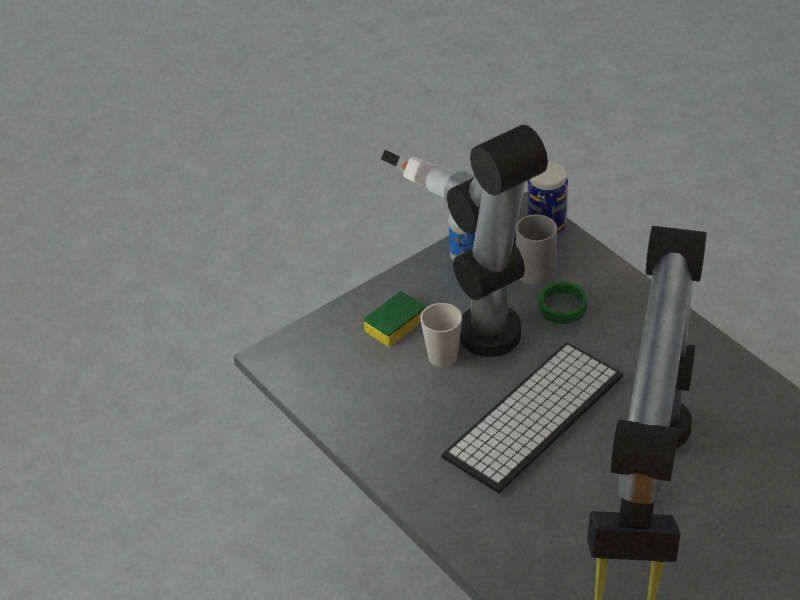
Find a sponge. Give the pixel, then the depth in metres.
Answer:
(394,318), 3.129 metres

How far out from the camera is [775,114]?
4.757 metres

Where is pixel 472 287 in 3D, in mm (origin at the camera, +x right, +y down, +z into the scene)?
(131, -23, 2988)

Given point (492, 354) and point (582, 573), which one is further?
point (492, 354)

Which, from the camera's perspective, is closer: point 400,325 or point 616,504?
point 616,504

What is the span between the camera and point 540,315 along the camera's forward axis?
10.383ft

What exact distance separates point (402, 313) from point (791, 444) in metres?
0.756

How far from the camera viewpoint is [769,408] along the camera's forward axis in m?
2.964

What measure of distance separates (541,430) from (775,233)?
5.524 ft

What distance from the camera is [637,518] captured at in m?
2.400

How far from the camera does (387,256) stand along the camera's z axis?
439.7cm

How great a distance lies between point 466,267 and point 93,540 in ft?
4.185

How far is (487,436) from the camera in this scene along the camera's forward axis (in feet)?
9.599

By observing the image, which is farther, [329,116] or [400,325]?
[329,116]

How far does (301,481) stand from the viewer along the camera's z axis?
12.620 feet

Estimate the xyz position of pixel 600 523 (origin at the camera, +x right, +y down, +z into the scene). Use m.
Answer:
(0.292, 0.325, 2.411)

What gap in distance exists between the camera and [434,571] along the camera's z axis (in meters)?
3.641

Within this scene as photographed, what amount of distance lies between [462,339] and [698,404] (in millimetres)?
451
